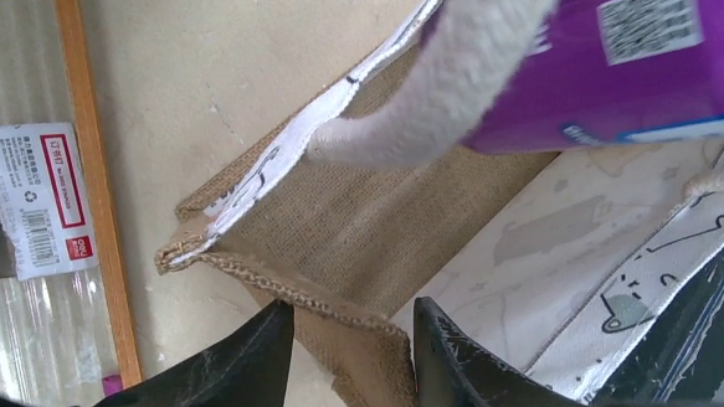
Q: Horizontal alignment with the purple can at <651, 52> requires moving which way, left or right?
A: Confirmed: right.
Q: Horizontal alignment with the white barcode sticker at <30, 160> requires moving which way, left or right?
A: Confirmed: left.
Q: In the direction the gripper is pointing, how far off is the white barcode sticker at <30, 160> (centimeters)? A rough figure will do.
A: 8 cm along the approach axis.
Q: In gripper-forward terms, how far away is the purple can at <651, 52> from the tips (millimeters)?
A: Around 12 mm forward.
